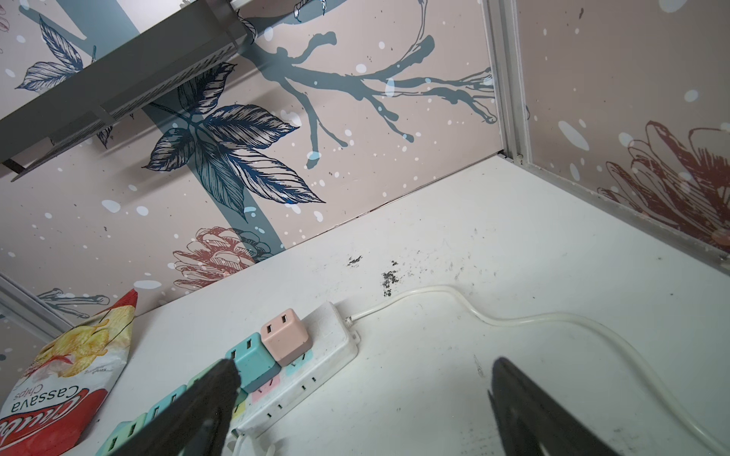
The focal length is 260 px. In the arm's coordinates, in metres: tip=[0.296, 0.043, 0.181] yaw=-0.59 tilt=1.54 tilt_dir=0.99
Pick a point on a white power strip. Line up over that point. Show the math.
White power strip: at (270, 402)
Where the gripper would land: below the picture
Error right in the picture ≈ -0.163 m
Error up in the picture ≈ 0.093 m
Picture right, in the arm's axes = (cos(yaw), sin(yaw)) = (cos(-0.59), sin(-0.59)) = (0.831, -0.556)
Picture up, in the arm's axes = (-sin(yaw), cos(yaw)) = (0.556, 0.831)
Move = error right × picture right + error up × picture up = -0.163 × (0.831, -0.556) + 0.093 × (0.556, 0.831) = (-0.084, 0.168) m
Target = tip + move = (0.296, 0.043) + (-0.084, 0.168) = (0.212, 0.211) m
Length of the move = √((-0.084)² + 0.168²) = 0.188 m
Lined up before the move (within 0.02 m)? 0.188 ≥ 0.02, so no
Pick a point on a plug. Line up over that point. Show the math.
Plug: at (285, 338)
Where the gripper would land: below the picture
Error right in the picture ≈ -0.133 m
Error up in the picture ≈ 0.131 m
Picture right, in the arm's axes = (cos(yaw), sin(yaw)) = (cos(-0.59), sin(-0.59)) = (0.831, -0.556)
Picture up, in the arm's axes = (-sin(yaw), cos(yaw)) = (0.556, 0.831)
Move = error right × picture right + error up × picture up = -0.133 × (0.831, -0.556) + 0.131 × (0.556, 0.831) = (-0.038, 0.183) m
Target = tip + move = (0.296, 0.043) + (-0.038, 0.183) = (0.258, 0.226) m
Length of the move = √((-0.038)² + 0.183²) = 0.187 m
Lined up before the move (within 0.02 m)? 0.187 ≥ 0.02, so no
